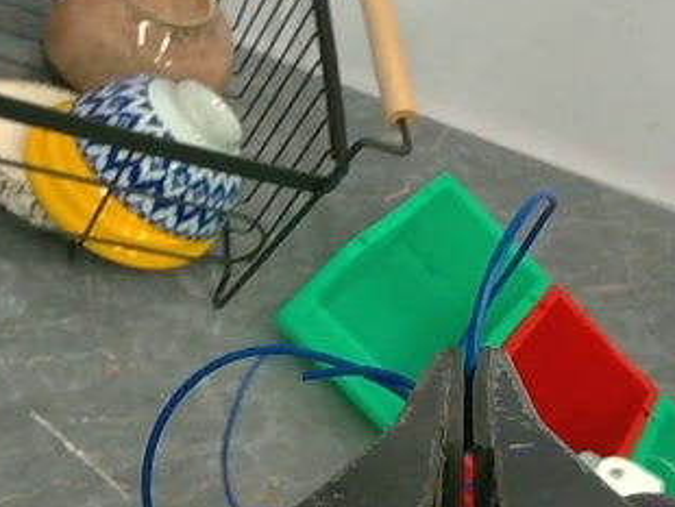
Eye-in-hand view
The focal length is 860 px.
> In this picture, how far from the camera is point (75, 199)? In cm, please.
51.4 cm.
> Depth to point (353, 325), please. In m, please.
0.630 m.
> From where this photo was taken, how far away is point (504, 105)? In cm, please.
85.4 cm.
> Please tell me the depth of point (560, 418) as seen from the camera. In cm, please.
67.4 cm.
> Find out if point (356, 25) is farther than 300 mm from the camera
Yep.
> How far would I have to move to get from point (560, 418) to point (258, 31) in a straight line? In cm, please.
41.8 cm.
